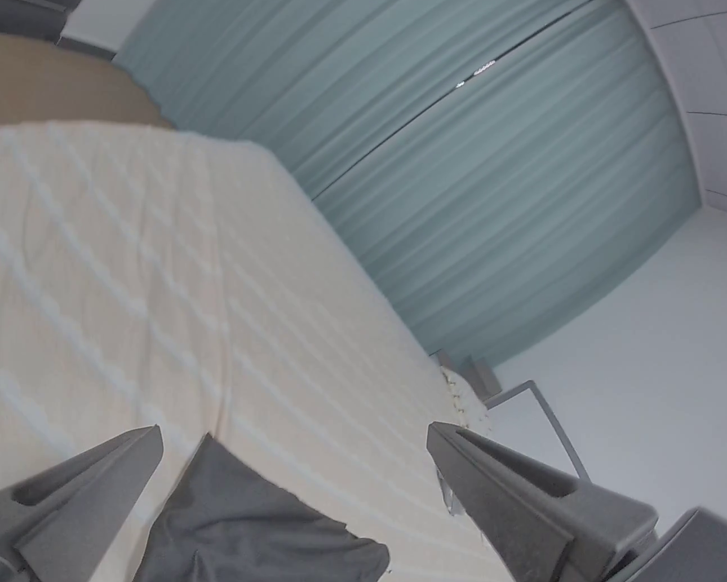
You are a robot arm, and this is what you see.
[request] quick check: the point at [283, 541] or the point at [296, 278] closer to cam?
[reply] The point at [283, 541].
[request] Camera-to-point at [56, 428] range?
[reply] About 0.122 m.
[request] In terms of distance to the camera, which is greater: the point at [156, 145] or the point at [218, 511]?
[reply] The point at [156, 145].
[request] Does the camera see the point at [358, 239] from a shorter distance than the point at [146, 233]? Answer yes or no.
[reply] No.
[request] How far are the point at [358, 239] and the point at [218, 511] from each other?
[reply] About 1.538 m.
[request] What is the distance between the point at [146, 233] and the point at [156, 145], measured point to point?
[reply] About 0.257 m.
